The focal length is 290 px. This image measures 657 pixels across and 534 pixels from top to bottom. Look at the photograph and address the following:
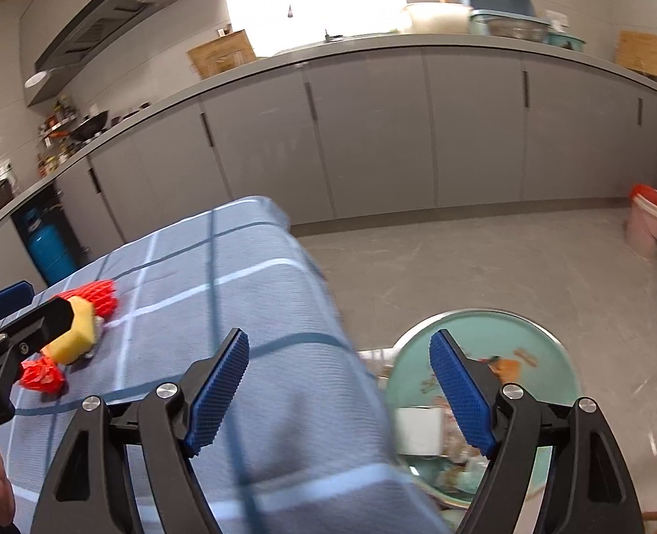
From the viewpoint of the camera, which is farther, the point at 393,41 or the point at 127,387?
the point at 393,41

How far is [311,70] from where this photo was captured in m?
0.840

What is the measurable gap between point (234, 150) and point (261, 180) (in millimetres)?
169

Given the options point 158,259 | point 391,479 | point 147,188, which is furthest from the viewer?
point 147,188

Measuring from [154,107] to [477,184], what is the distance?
1397mm

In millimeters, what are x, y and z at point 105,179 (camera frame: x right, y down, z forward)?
(-1196, -453, 1153)

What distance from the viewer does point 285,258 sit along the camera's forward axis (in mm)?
289

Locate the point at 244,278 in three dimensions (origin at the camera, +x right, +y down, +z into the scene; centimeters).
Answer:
(-8.1, 1.1, 27.0)

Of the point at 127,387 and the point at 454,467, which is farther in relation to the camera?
the point at 454,467

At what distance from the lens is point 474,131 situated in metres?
0.902

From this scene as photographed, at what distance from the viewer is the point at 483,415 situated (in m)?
0.063

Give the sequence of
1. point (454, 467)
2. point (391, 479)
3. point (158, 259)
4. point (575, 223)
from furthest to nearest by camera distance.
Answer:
point (575, 223), point (158, 259), point (454, 467), point (391, 479)

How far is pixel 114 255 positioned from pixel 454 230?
114.5 cm

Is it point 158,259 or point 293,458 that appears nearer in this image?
point 293,458

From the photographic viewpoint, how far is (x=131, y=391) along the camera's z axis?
18.0cm

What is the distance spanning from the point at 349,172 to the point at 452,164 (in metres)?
0.408

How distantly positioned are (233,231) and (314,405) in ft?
0.875

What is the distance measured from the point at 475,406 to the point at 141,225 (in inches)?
64.99

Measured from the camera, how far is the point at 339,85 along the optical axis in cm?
86.7

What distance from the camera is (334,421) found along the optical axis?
5.66 inches

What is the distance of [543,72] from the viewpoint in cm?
68.3

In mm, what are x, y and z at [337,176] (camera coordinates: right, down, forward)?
(33, -352, 1089)

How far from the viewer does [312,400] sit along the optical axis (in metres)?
0.156
